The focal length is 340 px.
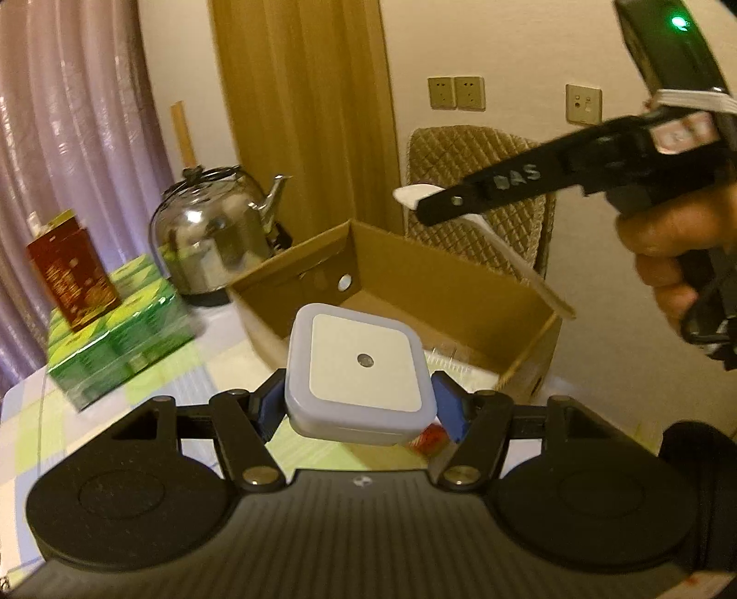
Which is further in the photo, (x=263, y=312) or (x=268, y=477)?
(x=263, y=312)

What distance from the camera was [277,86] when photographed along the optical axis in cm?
64.8

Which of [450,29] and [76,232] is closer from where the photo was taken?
[76,232]

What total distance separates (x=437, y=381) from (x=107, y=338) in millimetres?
492

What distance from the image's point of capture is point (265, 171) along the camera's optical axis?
0.717 metres

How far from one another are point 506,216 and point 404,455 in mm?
673

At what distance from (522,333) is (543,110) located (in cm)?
56.5

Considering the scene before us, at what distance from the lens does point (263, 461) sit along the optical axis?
6.6 cm

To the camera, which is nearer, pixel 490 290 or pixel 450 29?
pixel 490 290

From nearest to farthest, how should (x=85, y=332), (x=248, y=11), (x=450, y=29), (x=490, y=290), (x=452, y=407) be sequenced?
(x=452, y=407)
(x=490, y=290)
(x=85, y=332)
(x=248, y=11)
(x=450, y=29)

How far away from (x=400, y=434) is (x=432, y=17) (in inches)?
37.03

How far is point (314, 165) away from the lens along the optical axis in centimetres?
79.9

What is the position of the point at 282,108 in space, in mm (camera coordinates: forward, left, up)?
(679, 183, 420)

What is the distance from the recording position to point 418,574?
37 millimetres

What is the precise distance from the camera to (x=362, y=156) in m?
0.893

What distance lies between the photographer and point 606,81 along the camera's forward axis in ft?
1.524

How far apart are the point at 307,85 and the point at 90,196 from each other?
99.6 centimetres

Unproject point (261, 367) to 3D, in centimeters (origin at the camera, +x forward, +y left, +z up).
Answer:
(45.2, 14.1, -10.0)

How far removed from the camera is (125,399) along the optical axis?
0.413m

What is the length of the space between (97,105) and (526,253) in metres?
1.543

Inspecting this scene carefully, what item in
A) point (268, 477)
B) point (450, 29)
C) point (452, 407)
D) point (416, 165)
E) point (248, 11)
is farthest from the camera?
point (416, 165)

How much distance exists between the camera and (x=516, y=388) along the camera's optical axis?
261 millimetres

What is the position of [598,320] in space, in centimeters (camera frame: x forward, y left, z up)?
(74.7, -60.9, -6.5)
